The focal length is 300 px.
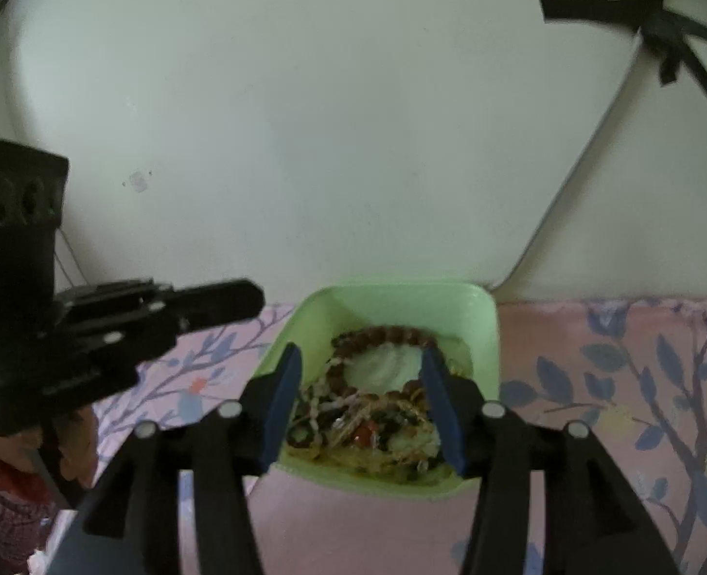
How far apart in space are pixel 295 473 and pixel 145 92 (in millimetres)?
353

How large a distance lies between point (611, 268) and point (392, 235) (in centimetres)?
19.1

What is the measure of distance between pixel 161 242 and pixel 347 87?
33.7cm

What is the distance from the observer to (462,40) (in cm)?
12.0

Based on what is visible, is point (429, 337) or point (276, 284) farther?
point (276, 284)

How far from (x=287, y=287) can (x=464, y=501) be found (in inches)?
10.66

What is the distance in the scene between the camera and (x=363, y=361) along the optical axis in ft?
0.872

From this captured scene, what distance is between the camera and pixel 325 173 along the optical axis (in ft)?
0.706

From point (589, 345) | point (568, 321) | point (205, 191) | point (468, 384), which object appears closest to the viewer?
point (468, 384)

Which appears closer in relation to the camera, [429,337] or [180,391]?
[429,337]

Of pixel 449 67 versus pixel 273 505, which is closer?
pixel 449 67

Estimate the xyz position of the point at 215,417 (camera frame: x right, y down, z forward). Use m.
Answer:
(-0.039, 0.037, 0.072)

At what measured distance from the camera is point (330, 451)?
200mm

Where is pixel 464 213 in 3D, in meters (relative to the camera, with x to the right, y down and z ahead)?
(0.079, -0.053, 0.200)

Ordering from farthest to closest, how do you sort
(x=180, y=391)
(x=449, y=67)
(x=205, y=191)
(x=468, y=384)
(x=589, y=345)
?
(x=180, y=391), (x=205, y=191), (x=589, y=345), (x=449, y=67), (x=468, y=384)

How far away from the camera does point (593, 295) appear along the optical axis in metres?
0.200

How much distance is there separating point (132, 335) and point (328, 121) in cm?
17.7

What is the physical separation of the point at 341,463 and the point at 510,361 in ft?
0.511

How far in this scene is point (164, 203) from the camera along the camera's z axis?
299mm

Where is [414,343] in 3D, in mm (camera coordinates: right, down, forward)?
(53, 49, 259)

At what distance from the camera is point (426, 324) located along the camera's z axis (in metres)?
0.261

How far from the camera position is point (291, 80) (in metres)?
0.169

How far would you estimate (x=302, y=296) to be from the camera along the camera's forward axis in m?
0.332
